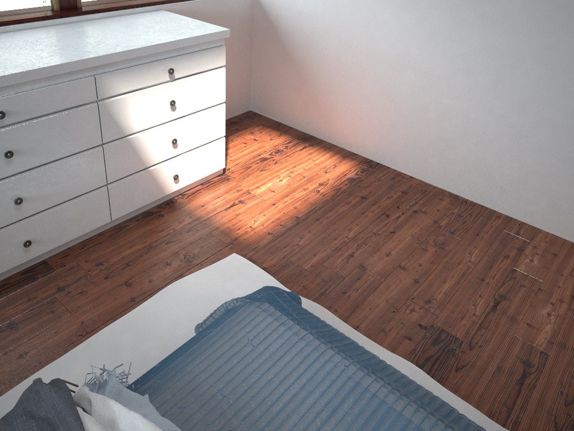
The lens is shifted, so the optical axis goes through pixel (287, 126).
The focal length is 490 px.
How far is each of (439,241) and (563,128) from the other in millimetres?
816

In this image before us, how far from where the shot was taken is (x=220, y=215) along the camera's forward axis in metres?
2.56

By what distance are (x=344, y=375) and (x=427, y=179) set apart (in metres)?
1.77

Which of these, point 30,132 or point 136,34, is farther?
point 136,34

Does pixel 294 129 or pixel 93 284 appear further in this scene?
pixel 294 129

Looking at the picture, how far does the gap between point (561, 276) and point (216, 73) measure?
76.7 inches

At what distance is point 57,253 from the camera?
222 centimetres

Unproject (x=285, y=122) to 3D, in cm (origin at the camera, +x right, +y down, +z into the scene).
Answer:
(-1, -3, 363)

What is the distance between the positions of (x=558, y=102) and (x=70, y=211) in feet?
7.67

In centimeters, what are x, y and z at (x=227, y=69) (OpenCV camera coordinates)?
(-43, -41, 350)

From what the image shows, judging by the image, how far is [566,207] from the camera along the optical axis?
2.49m

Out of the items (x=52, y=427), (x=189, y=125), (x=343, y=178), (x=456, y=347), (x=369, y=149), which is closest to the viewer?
(x=52, y=427)

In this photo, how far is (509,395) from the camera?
1699 millimetres

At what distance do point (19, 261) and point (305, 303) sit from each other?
1.21 m

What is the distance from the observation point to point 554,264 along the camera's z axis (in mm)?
2352

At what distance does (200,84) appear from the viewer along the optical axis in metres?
2.53

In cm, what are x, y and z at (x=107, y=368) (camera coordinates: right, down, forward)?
(-62, 83, 169)

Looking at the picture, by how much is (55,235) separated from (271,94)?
188 centimetres

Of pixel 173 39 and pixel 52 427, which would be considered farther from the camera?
pixel 173 39

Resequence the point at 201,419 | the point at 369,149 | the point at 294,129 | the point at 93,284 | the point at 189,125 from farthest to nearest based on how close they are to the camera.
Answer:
1. the point at 294,129
2. the point at 369,149
3. the point at 189,125
4. the point at 93,284
5. the point at 201,419

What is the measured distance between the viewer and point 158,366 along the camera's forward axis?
141cm

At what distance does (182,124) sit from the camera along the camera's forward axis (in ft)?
8.28

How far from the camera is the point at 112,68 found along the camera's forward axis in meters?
2.13
